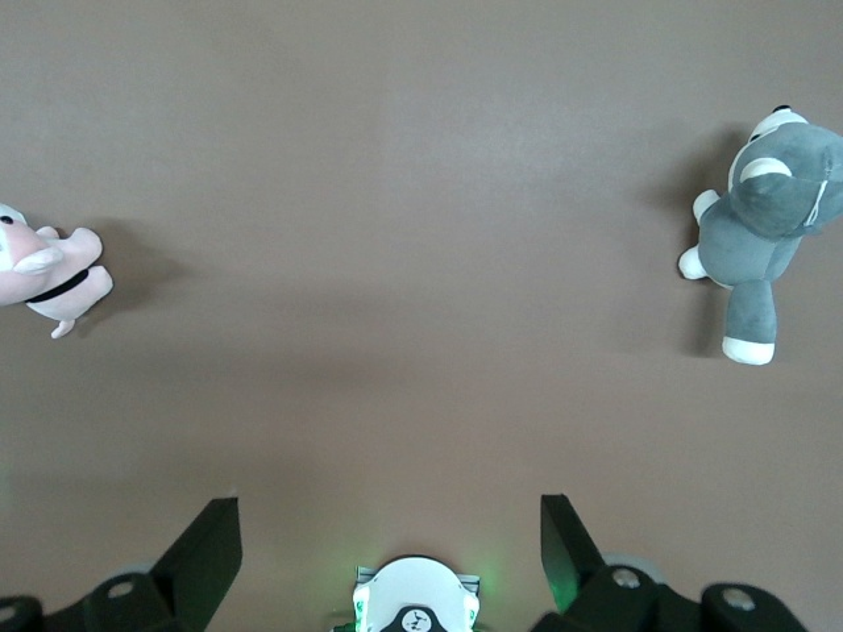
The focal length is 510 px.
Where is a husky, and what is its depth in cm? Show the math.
Pixel: (765, 216)
Edges: (694, 201), (796, 250)
Span in pixels = sqrt((796 - 694)^2 + (250 - 201)^2) = 113 px
True span: about 12.5 cm
Distance = focal length * true span / span in pixels = 510 * 12.5 / 113 = 56.4 cm
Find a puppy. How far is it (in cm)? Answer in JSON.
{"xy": [46, 270], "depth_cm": 55.4}
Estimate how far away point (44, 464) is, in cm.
72.9
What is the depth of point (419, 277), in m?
0.666
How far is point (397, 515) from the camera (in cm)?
74.0
